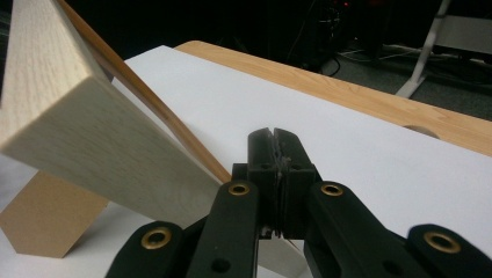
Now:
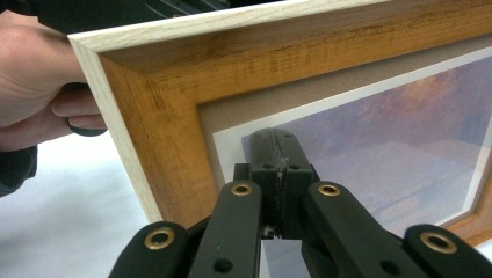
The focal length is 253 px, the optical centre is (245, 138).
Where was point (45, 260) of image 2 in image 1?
out of view
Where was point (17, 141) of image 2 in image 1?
out of view
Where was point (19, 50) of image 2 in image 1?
out of view
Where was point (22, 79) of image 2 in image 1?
out of view
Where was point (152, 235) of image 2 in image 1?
on the gripper
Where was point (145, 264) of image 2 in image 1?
on the gripper
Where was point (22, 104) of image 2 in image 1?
out of view
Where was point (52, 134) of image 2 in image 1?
out of view
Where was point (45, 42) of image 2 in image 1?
out of view
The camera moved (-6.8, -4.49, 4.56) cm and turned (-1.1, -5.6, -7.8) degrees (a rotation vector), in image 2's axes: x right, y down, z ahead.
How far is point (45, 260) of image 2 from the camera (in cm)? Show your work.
Match in image 1: out of view, so can't triangulate
Depth by eye ≈ 21.6 cm
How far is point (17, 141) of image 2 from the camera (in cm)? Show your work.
Match in image 1: out of view, so can't triangulate
Depth by eye ≈ 13.9 cm
